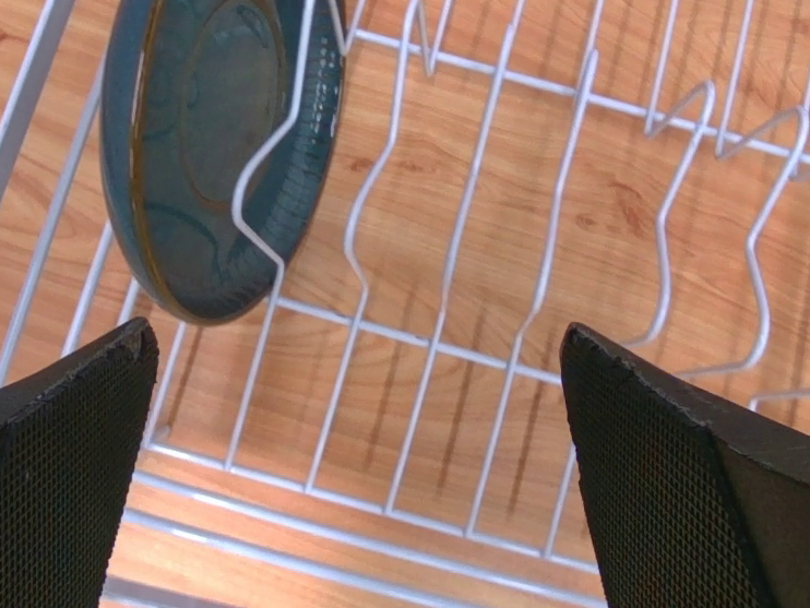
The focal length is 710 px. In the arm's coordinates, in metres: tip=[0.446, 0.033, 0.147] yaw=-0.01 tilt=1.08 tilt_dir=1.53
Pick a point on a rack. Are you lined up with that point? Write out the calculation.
Rack: at (546, 90)
Going straight down, the gripper lands at: (339, 364)
Offset right in the picture ≈ 0.087 m
Offset up in the picture ≈ 0.117 m
Picture right, in the arm's axes = (cos(yaw), sin(yaw)) = (cos(-0.01), sin(-0.01)) = (1.000, -0.010)
Picture up, in the arm's axes = (-sin(yaw), cos(yaw)) = (0.010, 1.000)
Move = offset right · picture right + offset up · picture up = 0.087 · (1.000, -0.010) + 0.117 · (0.010, 1.000) = (0.088, 0.116) m
New position = tip + move = (0.446, 0.033) + (0.088, 0.116) = (0.534, 0.149) m
Length of the move = √(0.088² + 0.116²) = 0.146 m
Lined up (within 0.02 m)? 0.146 ≥ 0.02, so no
